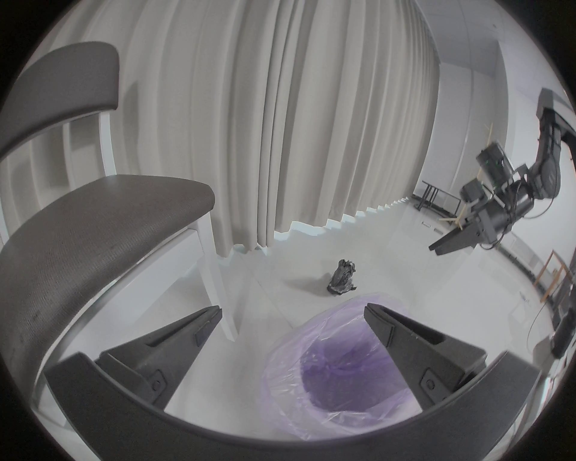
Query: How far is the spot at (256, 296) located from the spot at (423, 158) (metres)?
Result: 2.951
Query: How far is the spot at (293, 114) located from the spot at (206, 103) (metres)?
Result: 0.357
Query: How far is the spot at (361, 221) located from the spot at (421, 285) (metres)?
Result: 0.663
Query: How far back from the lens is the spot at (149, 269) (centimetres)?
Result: 12.0
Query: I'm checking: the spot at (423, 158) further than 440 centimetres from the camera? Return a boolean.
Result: False
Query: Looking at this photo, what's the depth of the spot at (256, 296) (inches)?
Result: 21.3
